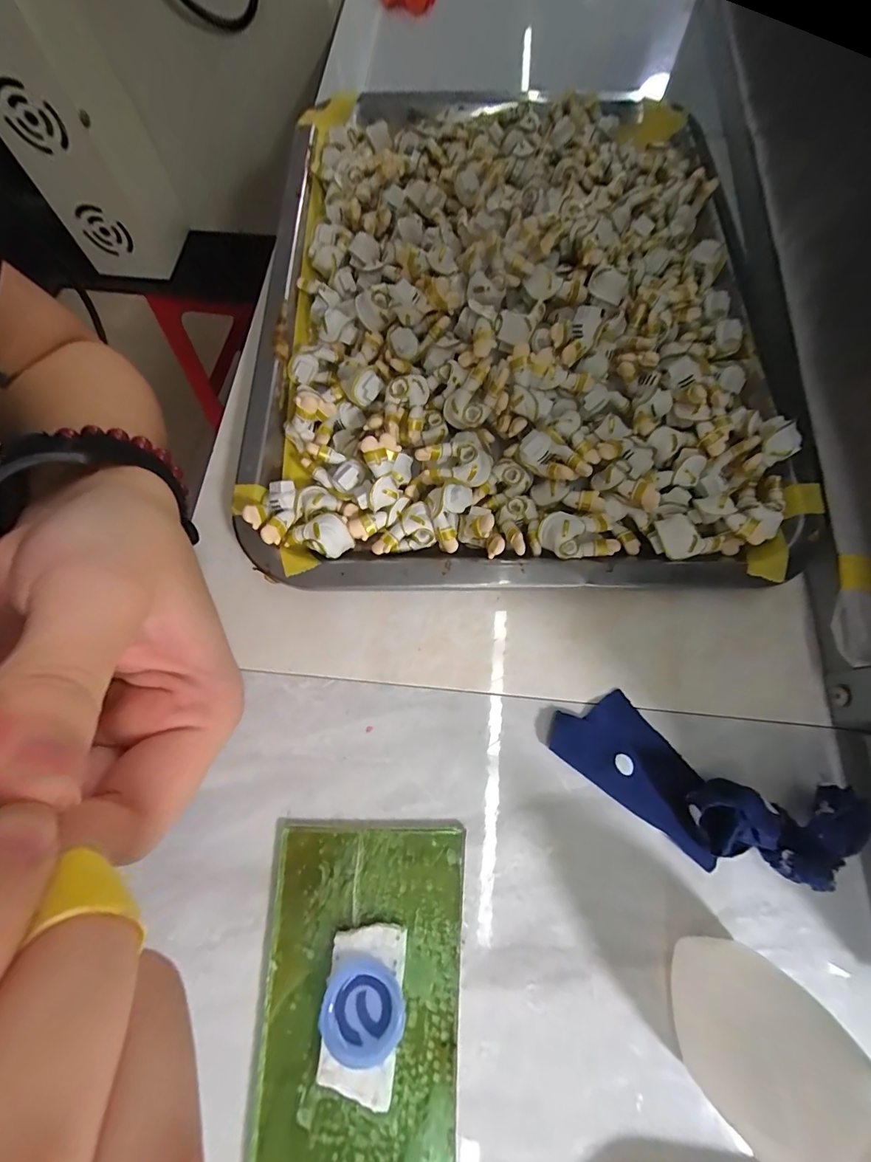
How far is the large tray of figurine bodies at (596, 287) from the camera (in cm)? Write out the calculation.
Edges: (234, 489), (822, 493)
True size ≈ 32.4 cm
Size in pixels = √((822 - 234)² + (493 - 489)²) = 588 px
Focal length ≈ 440 px
Depth = focal length × true size / size in pixels = 440 × 32.4 / 588 = 24.2 cm
